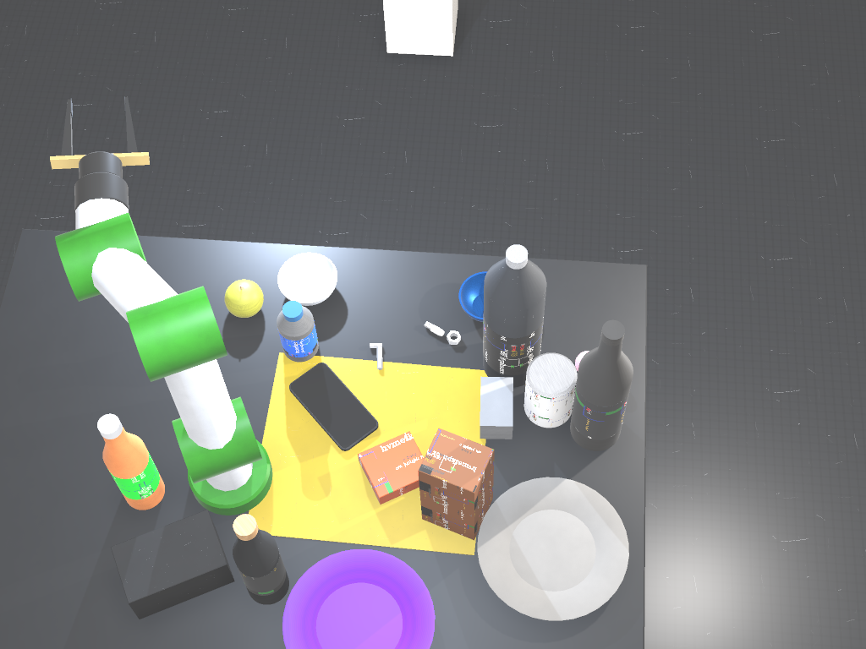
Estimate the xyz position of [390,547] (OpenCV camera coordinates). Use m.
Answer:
(-0.062, 0.322, 1.945)

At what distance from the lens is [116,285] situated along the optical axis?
172.1cm

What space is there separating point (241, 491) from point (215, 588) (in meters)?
0.143

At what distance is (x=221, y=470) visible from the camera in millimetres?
1865

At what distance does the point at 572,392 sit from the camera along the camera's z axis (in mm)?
1963

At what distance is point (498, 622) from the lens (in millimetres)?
1886

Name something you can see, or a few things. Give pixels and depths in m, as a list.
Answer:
- phone (333,406): 2.050 m

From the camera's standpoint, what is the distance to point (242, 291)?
82.71 inches

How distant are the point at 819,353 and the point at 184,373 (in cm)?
154.1

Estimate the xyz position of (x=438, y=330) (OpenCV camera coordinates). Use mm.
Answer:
(9, 10, 2109)

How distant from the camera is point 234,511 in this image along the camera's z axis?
196.0cm

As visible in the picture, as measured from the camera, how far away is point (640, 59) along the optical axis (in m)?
3.170

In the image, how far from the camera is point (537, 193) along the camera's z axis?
2.985 meters

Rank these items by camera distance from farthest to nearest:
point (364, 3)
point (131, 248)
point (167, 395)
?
point (364, 3)
point (167, 395)
point (131, 248)

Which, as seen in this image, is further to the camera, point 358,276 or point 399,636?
point 358,276

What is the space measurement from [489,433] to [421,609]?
0.286 metres

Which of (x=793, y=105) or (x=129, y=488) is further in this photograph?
(x=793, y=105)

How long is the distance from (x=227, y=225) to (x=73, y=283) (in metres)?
1.218
